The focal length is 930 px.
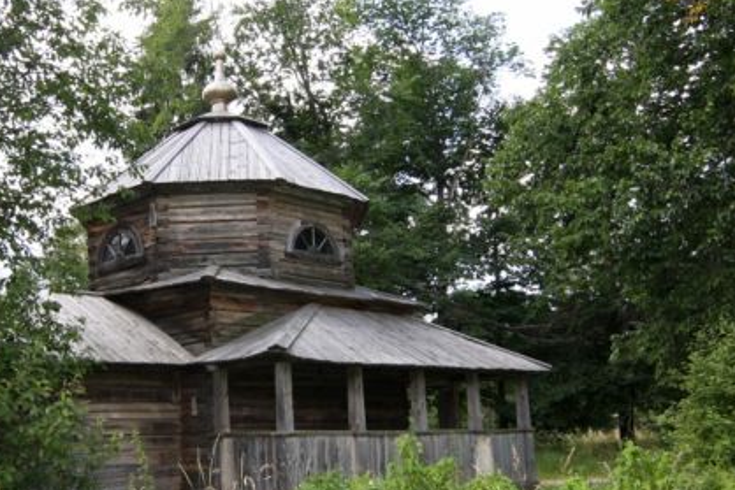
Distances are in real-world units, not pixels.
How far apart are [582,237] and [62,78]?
12204 mm

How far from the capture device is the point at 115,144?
28.4 ft

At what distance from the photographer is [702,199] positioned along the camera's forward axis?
17050 mm

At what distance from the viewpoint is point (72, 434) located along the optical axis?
23.3 feet

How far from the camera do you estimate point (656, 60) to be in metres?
18.1

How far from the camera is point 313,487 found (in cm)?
898

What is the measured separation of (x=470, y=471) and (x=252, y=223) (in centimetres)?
589

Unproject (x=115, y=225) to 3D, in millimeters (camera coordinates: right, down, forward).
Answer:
(-4917, -385, 17613)

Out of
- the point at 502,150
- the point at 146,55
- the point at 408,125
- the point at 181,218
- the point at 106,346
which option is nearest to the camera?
the point at 146,55

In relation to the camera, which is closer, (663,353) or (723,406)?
(723,406)

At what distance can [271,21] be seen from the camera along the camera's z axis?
31500mm

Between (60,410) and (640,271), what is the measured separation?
43.9 feet

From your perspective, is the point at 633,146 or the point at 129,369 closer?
the point at 129,369

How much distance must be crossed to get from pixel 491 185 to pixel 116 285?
917cm

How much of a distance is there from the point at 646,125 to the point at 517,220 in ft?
16.1

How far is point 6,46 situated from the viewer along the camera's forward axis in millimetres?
7853

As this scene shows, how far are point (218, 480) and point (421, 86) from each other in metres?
20.7

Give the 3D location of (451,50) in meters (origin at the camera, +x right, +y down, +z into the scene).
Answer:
(2.84, -6.88, 33.93)

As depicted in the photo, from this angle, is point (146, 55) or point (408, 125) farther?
point (408, 125)

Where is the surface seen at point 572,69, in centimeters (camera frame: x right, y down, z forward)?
(413, -359, 2003)

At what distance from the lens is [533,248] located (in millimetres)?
25530

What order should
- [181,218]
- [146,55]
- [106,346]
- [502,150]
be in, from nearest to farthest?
[146,55], [106,346], [181,218], [502,150]

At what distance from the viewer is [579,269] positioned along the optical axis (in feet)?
65.0
